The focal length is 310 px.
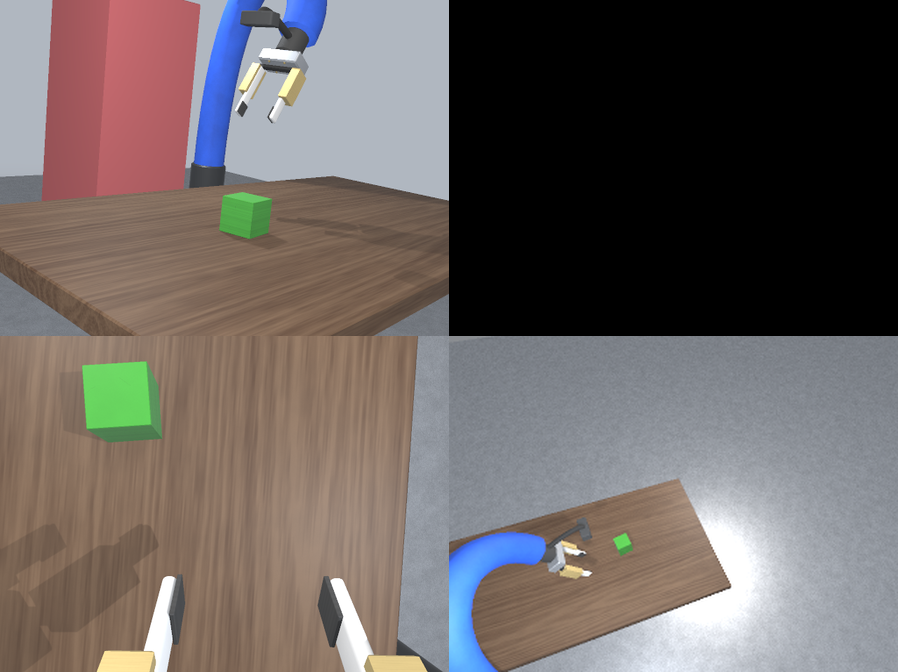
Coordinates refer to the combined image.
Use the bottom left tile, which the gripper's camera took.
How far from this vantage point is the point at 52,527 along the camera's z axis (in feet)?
1.03

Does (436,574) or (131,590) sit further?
(436,574)

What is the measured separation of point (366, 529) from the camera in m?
0.32

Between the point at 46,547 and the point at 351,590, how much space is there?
314mm

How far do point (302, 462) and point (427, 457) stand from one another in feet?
3.64

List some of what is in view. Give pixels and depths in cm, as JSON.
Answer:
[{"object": "cube", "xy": [122, 402], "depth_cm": 26.4}]

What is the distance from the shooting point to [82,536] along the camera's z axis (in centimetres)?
31.6

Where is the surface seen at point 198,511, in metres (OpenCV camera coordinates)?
(-0.026, 0.008, 0.319)

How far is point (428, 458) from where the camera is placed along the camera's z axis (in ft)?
3.88

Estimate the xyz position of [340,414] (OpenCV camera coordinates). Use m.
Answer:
(0.120, -0.093, 0.324)

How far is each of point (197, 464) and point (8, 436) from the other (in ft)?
0.63

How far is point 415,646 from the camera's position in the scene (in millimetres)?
1173

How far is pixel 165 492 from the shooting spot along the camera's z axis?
31.9cm

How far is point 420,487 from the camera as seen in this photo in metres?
1.18

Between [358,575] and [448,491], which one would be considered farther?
[448,491]

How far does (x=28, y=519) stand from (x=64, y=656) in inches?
5.66

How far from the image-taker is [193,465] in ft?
1.05

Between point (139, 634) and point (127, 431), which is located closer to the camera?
point (127, 431)
